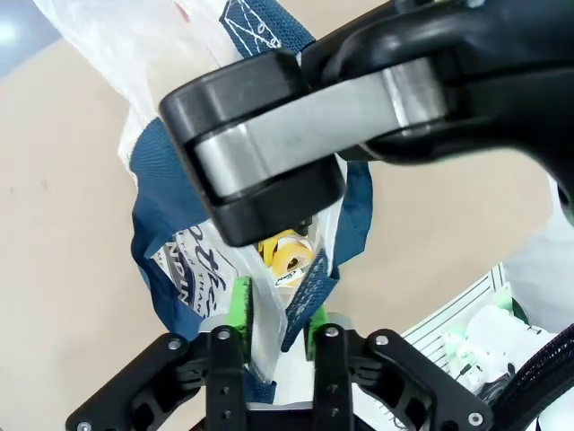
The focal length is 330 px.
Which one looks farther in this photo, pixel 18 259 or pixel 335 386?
pixel 18 259

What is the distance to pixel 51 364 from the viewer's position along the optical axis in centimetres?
35.6

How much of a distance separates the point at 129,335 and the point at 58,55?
397 mm

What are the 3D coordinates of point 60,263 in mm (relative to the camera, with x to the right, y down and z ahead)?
(-298, 57, 353)

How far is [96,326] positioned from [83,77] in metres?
0.331

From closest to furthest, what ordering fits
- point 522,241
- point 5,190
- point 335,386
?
point 335,386
point 5,190
point 522,241

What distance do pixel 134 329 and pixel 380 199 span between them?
37.5 cm

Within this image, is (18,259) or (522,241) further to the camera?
(522,241)

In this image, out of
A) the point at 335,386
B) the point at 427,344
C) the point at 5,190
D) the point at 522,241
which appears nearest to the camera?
the point at 335,386

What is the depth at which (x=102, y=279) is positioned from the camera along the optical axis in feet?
1.204

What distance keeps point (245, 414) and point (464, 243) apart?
493mm

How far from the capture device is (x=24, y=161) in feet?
1.085

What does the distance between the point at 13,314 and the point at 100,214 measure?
8.84 inches

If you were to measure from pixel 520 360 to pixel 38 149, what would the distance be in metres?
0.888

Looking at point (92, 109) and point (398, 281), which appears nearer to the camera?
point (92, 109)

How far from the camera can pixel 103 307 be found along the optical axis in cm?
36.9

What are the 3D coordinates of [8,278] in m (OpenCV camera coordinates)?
(-0.397, 0.084, 0.335)

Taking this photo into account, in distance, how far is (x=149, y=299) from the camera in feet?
1.251

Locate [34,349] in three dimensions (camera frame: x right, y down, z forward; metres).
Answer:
(-0.374, 0.192, 0.349)

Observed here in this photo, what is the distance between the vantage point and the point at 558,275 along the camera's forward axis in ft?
1.772

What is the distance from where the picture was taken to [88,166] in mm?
353

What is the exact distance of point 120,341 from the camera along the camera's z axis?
37.7 centimetres

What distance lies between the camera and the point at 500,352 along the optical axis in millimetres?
532
